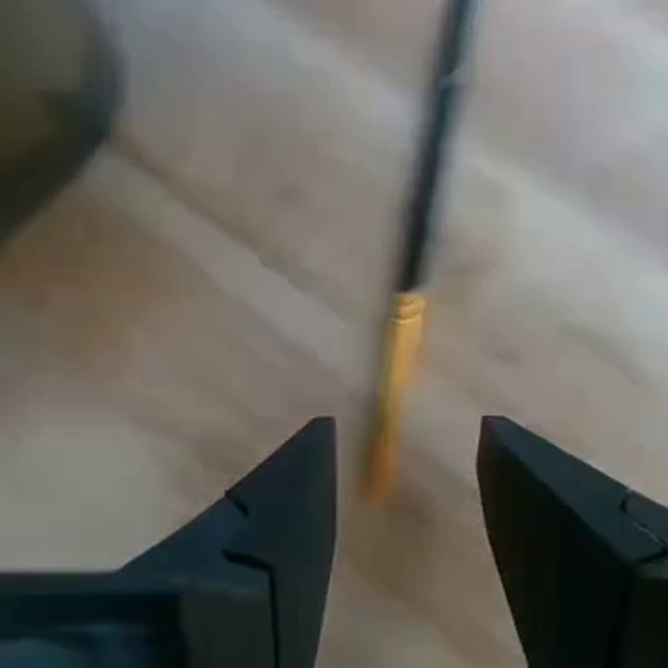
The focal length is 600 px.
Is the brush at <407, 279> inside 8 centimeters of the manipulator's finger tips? Yes.
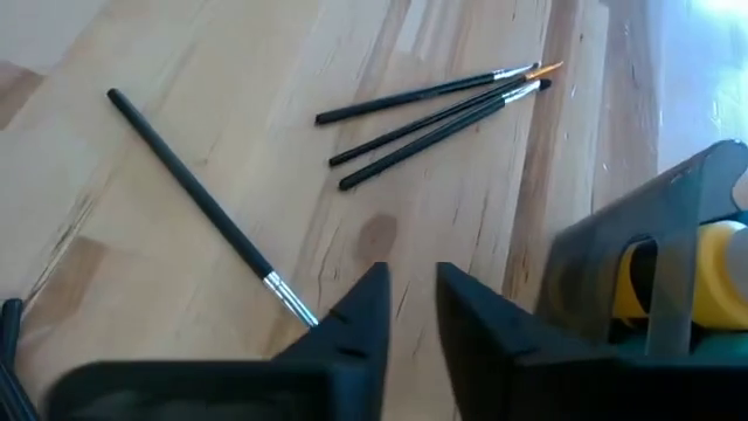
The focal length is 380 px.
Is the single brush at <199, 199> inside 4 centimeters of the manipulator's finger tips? No.
